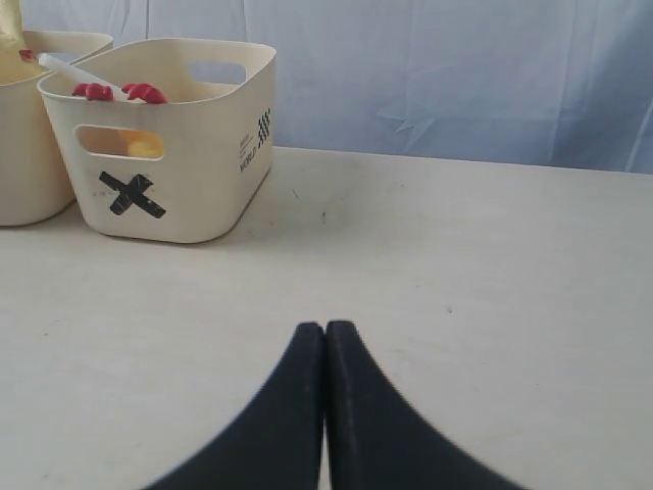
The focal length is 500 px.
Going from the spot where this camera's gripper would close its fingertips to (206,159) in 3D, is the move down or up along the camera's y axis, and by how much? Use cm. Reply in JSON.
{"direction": "up", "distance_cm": 8.8}

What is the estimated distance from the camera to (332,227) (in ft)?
1.723

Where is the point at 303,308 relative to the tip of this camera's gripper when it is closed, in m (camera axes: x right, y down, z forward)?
(-0.017, 0.038, 0.294)

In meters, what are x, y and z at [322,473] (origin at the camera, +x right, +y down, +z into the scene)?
(0.000, 0.048, 0.098)

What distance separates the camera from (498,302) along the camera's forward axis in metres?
0.427

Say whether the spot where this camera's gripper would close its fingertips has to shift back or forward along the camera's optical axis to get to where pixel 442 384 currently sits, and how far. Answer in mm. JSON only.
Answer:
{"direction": "forward", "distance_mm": 230}

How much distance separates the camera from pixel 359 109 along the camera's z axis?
78.5cm

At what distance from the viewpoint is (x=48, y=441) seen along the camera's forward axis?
1.005 ft

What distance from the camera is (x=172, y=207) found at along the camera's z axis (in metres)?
0.461

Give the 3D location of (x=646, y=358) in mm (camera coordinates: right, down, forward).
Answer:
(238, 100, 375)

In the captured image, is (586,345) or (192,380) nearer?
(192,380)

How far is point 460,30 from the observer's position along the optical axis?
69.3 centimetres

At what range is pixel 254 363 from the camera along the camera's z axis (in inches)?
14.27

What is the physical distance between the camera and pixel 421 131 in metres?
0.777

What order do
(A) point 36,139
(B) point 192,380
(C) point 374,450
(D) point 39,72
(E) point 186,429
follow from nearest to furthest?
(C) point 374,450 < (E) point 186,429 < (B) point 192,380 < (A) point 36,139 < (D) point 39,72

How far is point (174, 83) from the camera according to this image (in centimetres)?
63.4

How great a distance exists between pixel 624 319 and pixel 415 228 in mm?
201

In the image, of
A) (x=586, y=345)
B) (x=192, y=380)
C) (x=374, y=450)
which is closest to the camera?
(x=374, y=450)

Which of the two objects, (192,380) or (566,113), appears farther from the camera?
(566,113)

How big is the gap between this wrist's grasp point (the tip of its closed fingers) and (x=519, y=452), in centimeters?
24.6

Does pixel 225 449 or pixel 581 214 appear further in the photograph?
pixel 581 214

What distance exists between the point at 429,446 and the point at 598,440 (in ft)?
1.019

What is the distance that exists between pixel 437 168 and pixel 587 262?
22.9 cm

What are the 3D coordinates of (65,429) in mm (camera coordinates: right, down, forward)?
(-160, 127, 314)

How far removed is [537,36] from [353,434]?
719 millimetres

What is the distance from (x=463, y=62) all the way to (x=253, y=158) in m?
0.358

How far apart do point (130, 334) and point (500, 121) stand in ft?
1.927
